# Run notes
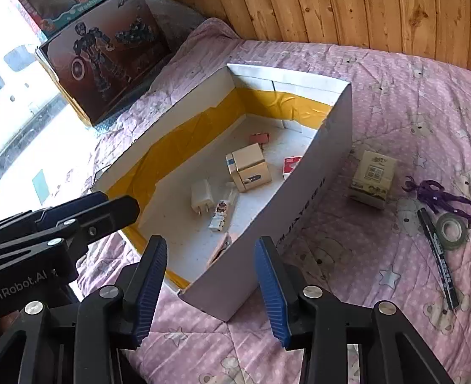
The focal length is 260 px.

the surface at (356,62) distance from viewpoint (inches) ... 19.8
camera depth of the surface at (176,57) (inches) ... 28.9
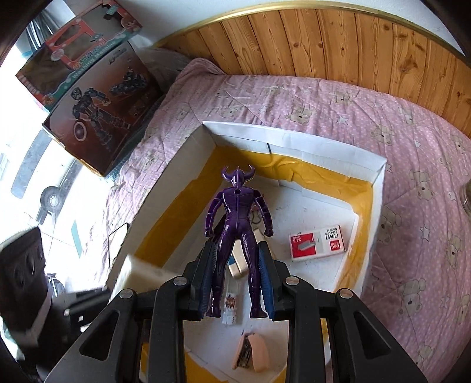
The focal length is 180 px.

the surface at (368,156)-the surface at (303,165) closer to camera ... surface at (368,156)
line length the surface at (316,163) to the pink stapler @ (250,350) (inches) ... 9.2
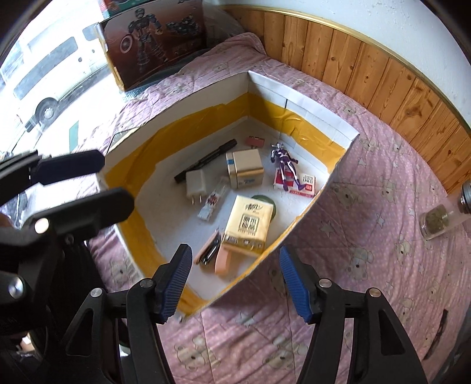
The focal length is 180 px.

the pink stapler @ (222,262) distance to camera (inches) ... 8.9
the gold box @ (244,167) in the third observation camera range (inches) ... 10.2
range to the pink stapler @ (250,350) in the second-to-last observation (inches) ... 6.4
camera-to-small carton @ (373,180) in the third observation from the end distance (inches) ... 11.8
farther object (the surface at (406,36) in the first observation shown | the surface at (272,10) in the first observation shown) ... surface at (272,10) in the first observation shown
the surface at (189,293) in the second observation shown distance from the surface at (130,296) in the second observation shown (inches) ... 1.1
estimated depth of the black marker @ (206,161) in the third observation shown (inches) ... 12.3
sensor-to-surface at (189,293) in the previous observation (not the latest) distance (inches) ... 2.9
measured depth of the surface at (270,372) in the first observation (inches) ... 8.9
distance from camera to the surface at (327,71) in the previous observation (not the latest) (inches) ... 13.4
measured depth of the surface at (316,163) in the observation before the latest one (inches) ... 6.9
